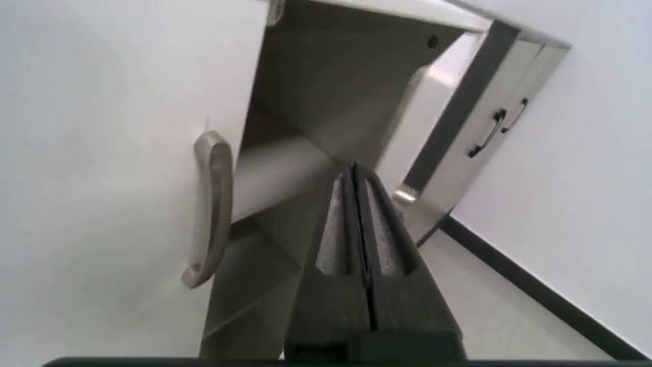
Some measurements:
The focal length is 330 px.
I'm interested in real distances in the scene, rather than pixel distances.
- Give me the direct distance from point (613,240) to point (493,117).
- Roughly 67.9 centimeters.
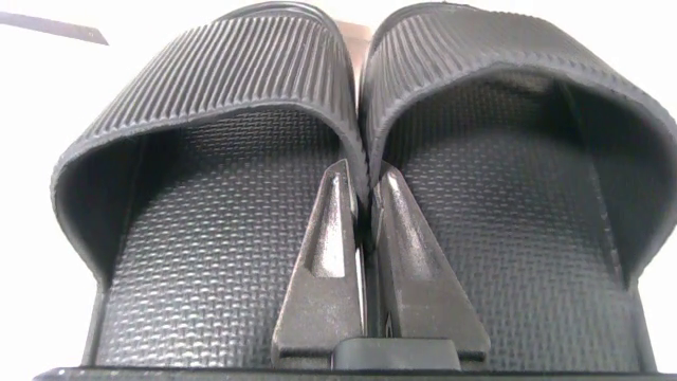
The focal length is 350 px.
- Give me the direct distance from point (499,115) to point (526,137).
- Roughly 1.6 centimeters.
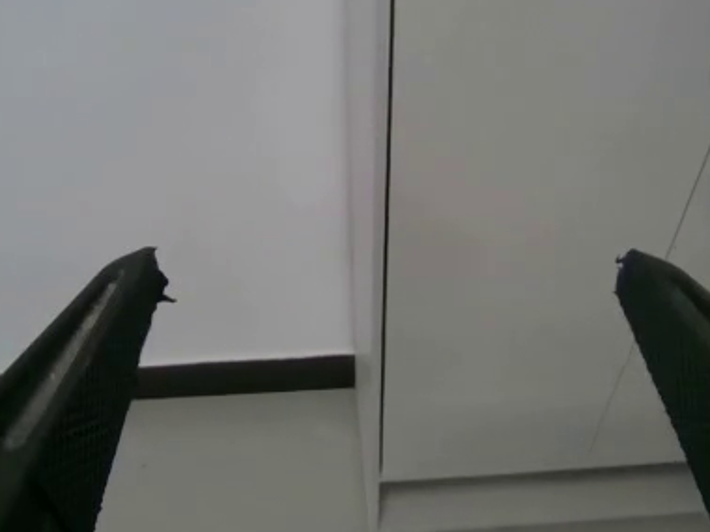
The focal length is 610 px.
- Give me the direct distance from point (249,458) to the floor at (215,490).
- Roughly 6.9 centimeters.
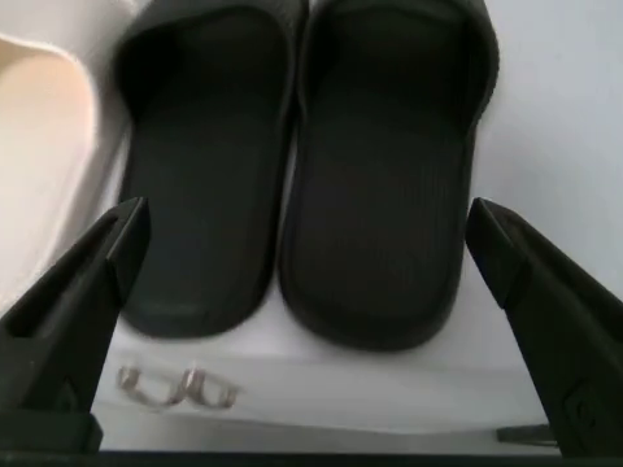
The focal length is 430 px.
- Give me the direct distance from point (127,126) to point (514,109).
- Roughly 22.7 centimeters.
